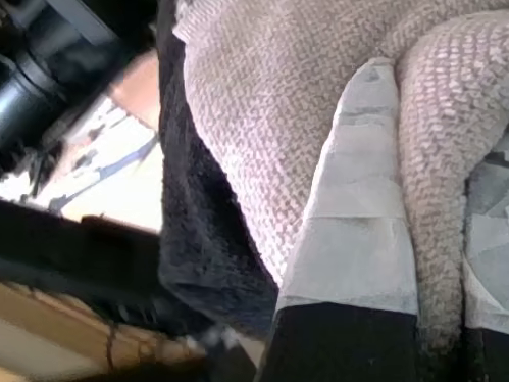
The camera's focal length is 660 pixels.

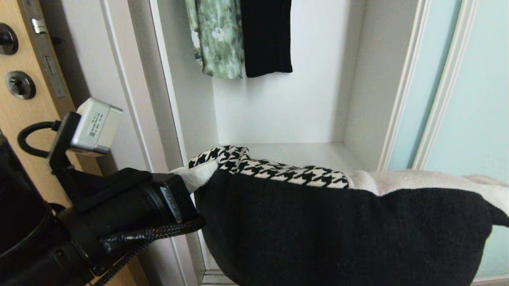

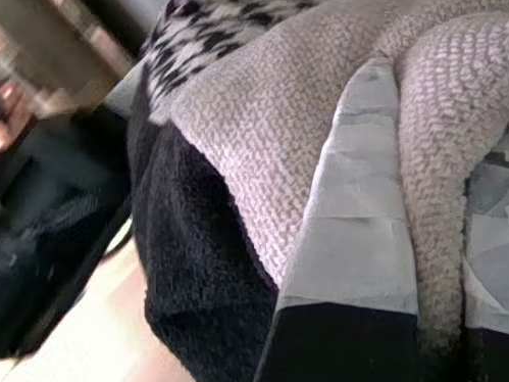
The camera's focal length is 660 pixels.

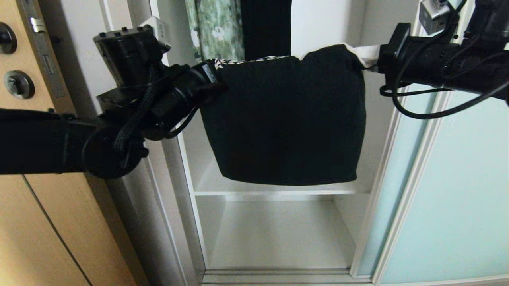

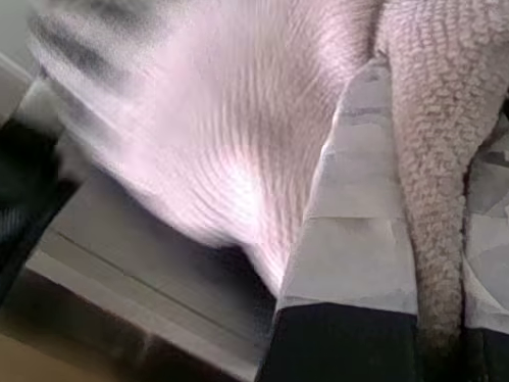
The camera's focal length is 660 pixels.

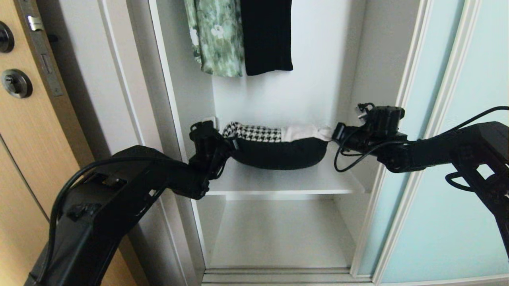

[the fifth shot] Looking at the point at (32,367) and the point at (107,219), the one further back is the point at (32,367).
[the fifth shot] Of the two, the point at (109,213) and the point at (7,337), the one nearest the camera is the point at (109,213).
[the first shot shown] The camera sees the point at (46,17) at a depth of 0.407 meters.
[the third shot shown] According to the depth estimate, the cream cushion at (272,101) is 0.144 meters from the camera.
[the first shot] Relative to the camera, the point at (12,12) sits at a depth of 0.412 meters.
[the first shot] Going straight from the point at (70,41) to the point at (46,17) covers 0.022 meters.
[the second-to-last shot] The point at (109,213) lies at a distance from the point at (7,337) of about 0.196 meters.
